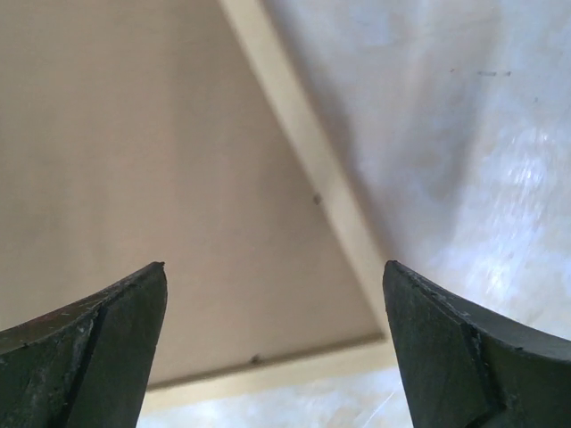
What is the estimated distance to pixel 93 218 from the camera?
0.844 feet

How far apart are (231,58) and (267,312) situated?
0.143 metres

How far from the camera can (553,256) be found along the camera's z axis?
0.556ft

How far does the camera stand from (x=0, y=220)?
292 mm

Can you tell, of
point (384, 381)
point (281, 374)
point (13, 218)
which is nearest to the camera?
point (384, 381)

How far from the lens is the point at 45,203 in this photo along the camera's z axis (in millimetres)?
269

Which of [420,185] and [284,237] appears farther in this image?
[284,237]

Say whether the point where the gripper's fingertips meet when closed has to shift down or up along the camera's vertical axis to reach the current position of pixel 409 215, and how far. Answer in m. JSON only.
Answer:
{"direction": "up", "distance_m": 0.021}

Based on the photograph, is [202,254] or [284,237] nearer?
[284,237]

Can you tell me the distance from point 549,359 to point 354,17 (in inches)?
6.02

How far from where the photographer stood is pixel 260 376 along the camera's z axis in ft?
0.821

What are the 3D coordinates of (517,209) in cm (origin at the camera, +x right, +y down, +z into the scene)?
(10.2, -0.2, 16.9)

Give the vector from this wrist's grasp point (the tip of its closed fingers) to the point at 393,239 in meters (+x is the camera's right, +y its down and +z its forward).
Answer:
(0.058, -0.009, 0.043)

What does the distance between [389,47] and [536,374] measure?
0.474ft

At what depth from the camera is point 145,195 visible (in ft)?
0.769

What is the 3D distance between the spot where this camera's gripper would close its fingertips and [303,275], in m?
0.070

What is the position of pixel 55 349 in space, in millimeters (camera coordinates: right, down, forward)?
(-45, 26, 74)

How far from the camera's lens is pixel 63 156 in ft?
0.817

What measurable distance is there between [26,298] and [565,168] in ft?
1.222

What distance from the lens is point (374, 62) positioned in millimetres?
170

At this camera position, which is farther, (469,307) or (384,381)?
(384,381)

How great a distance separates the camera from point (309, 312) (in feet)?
0.728

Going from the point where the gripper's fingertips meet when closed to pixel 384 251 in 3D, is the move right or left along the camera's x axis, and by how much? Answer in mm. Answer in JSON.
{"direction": "right", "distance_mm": 54}

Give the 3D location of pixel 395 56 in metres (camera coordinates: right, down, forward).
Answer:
(0.048, -0.068, 0.167)

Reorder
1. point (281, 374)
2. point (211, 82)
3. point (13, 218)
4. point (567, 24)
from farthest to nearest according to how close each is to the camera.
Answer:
point (13, 218), point (281, 374), point (211, 82), point (567, 24)

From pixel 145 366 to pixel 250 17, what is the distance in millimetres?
156

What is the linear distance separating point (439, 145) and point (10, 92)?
0.263m
